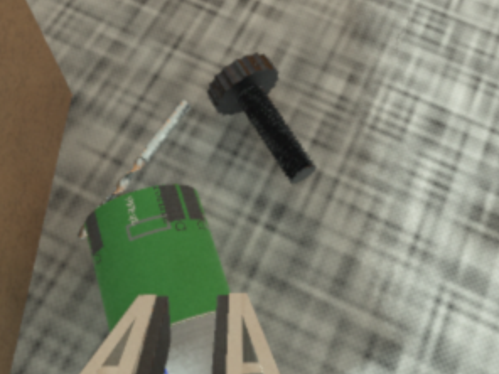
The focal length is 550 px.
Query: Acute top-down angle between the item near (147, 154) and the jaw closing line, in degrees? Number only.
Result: 56
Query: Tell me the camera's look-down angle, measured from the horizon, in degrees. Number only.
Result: 70
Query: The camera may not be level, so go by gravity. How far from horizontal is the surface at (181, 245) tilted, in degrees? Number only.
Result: 27
